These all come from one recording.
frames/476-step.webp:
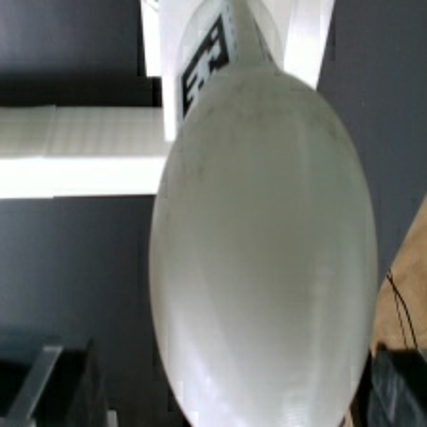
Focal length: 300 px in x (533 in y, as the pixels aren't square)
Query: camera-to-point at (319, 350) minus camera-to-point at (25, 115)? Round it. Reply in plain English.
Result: Something like -14 centimeters.
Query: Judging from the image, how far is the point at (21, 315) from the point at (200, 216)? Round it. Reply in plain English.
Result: 32 centimeters
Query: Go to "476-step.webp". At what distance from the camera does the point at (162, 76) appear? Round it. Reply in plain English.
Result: Its depth is about 14 centimeters.
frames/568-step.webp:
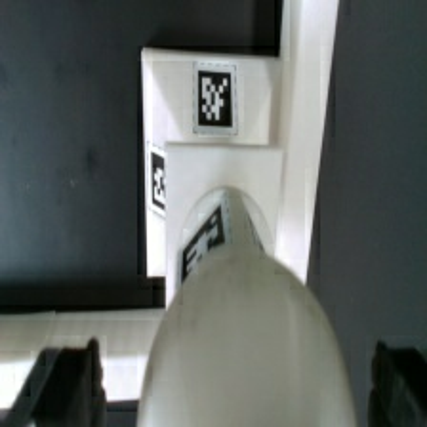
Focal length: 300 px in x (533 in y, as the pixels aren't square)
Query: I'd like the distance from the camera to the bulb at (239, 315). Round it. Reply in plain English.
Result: Around 7 centimeters.
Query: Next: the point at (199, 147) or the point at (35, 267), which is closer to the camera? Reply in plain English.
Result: The point at (199, 147).
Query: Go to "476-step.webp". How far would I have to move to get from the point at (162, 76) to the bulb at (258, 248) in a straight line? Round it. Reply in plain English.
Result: I get 9 centimeters.
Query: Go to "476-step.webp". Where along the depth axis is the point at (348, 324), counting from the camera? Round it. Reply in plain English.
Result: Around 6 centimeters.
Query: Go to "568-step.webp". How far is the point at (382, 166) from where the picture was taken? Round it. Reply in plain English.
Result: Approximately 22 centimeters.
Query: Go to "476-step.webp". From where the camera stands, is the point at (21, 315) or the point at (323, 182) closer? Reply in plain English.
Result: Looks like the point at (323, 182).
